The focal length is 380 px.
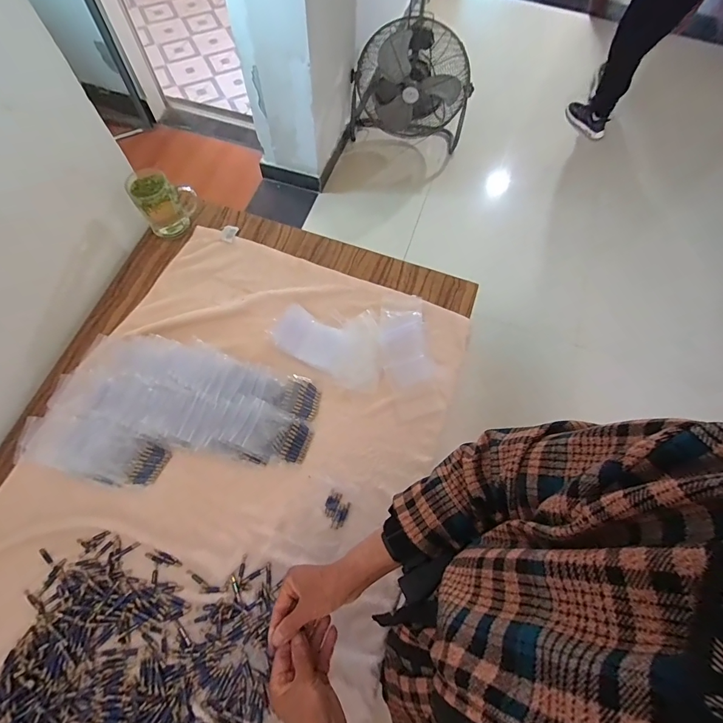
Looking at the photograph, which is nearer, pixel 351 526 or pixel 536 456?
pixel 536 456

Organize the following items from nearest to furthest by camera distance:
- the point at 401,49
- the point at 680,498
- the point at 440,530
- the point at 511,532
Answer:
the point at 680,498, the point at 511,532, the point at 440,530, the point at 401,49

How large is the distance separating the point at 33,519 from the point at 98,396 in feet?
0.67

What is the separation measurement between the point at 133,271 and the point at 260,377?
38.7cm

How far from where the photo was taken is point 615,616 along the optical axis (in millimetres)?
206

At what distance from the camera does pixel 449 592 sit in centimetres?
32.0

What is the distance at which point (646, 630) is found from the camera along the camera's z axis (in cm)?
19.3

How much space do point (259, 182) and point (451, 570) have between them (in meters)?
1.92

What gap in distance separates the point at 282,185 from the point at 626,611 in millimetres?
1964

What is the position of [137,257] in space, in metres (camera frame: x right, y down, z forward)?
(-0.463, -0.213, 0.786)

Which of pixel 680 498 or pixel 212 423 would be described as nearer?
pixel 680 498

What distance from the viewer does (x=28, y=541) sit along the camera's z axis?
582 mm

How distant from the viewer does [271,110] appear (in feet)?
5.11

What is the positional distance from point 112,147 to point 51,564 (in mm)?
701

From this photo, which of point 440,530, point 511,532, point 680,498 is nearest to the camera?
point 680,498

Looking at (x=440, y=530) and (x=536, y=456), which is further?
(x=440, y=530)

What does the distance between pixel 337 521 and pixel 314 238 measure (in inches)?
22.29

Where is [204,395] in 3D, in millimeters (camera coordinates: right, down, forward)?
(-258, 55, 626)

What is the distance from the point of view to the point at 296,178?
70.21 inches

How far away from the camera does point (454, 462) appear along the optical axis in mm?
434

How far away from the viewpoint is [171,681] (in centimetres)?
53.1

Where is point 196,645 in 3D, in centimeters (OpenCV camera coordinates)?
(-23.6, 40.7, 54.6)

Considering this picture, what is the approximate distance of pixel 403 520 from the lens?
1.415 feet
